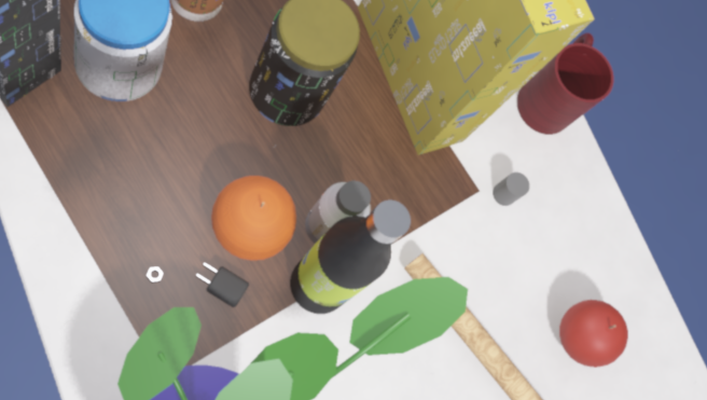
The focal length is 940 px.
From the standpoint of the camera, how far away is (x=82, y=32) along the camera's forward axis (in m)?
0.83

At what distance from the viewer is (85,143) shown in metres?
0.91

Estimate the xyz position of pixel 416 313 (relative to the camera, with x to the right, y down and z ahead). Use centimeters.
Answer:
(3.8, 6.8, 56.5)

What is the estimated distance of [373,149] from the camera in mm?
994

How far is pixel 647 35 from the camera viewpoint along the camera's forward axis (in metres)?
2.02

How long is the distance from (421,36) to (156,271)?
0.34 m

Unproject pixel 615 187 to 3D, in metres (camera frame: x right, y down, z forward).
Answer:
(0.295, -0.015, 1.064)

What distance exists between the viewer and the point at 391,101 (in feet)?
3.34

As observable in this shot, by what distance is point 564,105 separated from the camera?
3.253 ft

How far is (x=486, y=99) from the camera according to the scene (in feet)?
2.92

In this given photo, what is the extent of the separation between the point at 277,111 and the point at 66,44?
8.75 inches

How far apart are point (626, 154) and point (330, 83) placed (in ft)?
3.86

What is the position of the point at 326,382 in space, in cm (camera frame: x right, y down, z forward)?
(-1.5, 10.2, 53.0)

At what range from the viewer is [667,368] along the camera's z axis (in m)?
1.01

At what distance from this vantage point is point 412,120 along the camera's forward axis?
0.99 m

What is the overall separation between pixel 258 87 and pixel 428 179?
0.21 metres
